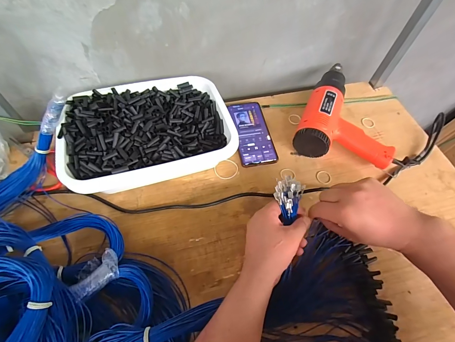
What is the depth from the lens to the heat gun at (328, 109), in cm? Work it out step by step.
Edge pixels: (324, 74), (385, 169)
Actual size across the line of sight ~ 24.5 cm
Size in pixels = sqrt((385 - 324)**2 + (169 - 74)**2) = 113 px
Focal length ~ 250 px
Depth = focal length * actual size / size in pixels = 250 * 24.5 / 113 = 54.2 cm
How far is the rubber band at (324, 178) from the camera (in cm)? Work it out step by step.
Edge pixels: (315, 177), (331, 177)
Actual size across the line of sight ~ 3.1 cm
Size in pixels = 331 - 315 = 16 px
Depth = focal length * actual size / size in pixels = 250 * 3.1 / 16 = 48.4 cm
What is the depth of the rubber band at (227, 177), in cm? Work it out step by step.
Edge pixels: (213, 169), (238, 169)
Actual size across the line of sight ~ 4.9 cm
Size in pixels = 238 - 213 = 25 px
Depth = focal length * actual size / size in pixels = 250 * 4.9 / 25 = 49.0 cm
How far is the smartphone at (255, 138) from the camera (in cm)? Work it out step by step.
Edge pixels: (245, 103), (261, 164)
Actual size across the line of sight ~ 13.7 cm
Size in pixels = sqrt((261 - 245)**2 + (164 - 103)**2) = 63 px
Depth = focal length * actual size / size in pixels = 250 * 13.7 / 63 = 54.4 cm
